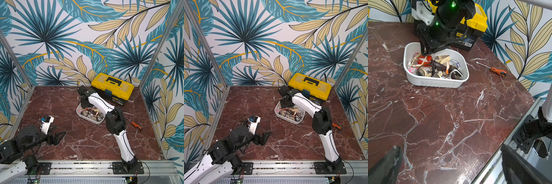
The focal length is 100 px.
The lateral shift required before the jaws line up with the storage box at (431, 82) is 2.7 inches left.
To be level with the storage box at (431, 82), the gripper must still advance 11.1 inches.
